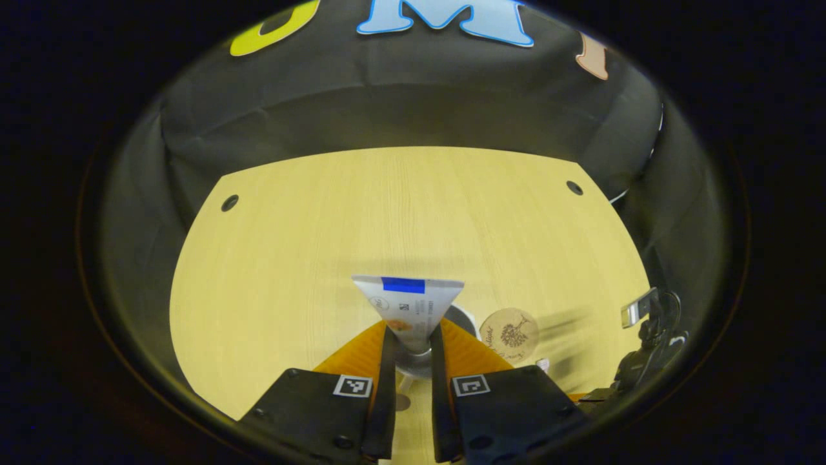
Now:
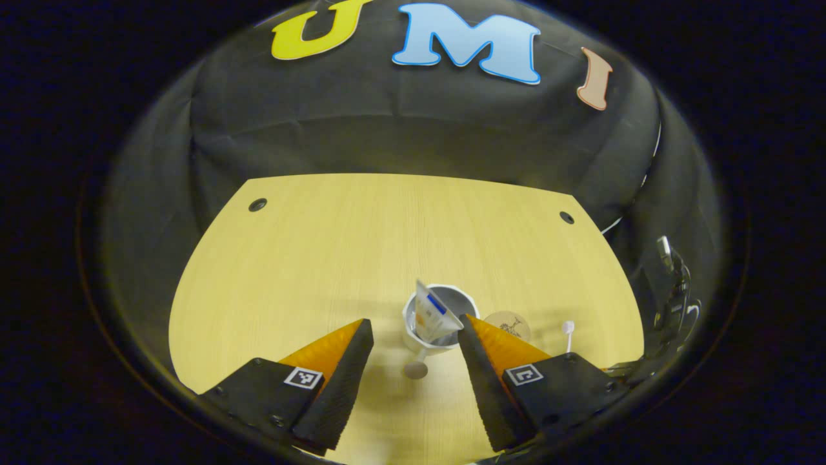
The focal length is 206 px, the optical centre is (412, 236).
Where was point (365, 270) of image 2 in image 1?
[341, 268]
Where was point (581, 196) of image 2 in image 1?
[587, 164]
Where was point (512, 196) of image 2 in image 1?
[510, 165]
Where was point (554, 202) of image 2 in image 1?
[559, 170]
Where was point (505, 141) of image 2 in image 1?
[498, 104]
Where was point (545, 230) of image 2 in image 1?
[551, 204]
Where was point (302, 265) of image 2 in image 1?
[274, 268]
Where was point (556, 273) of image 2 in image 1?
[567, 255]
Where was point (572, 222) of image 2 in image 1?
[580, 193]
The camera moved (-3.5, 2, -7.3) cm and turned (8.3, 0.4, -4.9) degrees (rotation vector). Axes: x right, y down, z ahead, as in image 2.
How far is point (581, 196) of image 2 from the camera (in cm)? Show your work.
In image 1: (587, 164)
Lens distortion: too large to triangulate
Depth ≈ 68.2 cm
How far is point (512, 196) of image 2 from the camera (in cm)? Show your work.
In image 1: (510, 165)
Lens distortion: too large to triangulate
Depth ≈ 61.9 cm
